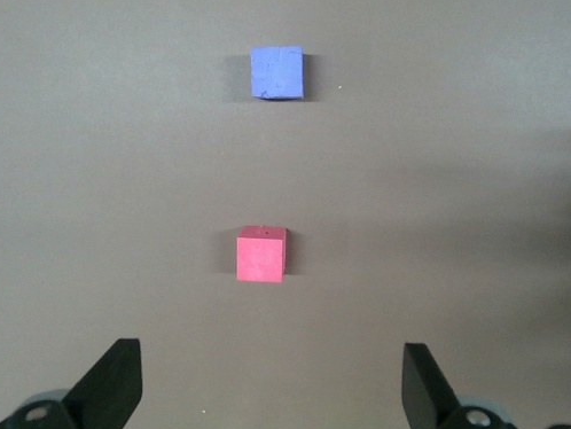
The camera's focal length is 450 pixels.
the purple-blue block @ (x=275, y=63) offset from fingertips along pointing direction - 38.6 centimetres.
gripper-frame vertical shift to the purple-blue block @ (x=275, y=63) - Up by 19.2 centimetres.
